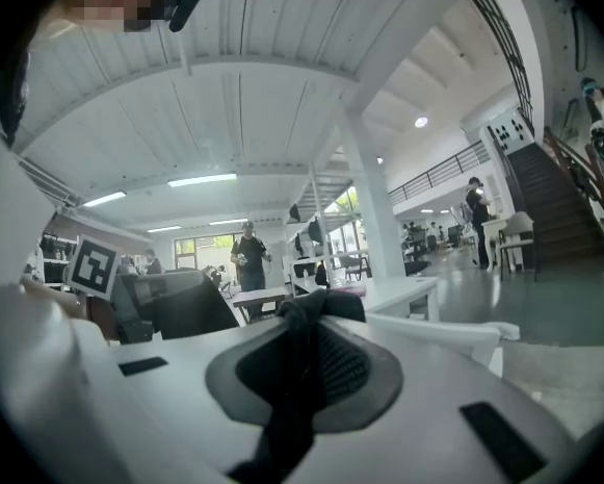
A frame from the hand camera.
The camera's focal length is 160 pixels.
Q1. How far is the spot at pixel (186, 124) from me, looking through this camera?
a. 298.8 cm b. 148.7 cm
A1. b

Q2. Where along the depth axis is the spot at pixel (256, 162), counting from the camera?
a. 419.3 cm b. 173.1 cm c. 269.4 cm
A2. c

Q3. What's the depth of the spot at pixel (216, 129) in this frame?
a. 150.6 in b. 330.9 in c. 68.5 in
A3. c

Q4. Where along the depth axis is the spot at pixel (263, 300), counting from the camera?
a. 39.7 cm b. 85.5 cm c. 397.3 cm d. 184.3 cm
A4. d

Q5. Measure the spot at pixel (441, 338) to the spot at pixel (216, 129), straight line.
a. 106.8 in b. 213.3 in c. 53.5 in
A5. a

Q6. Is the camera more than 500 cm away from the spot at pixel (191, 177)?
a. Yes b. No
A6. b

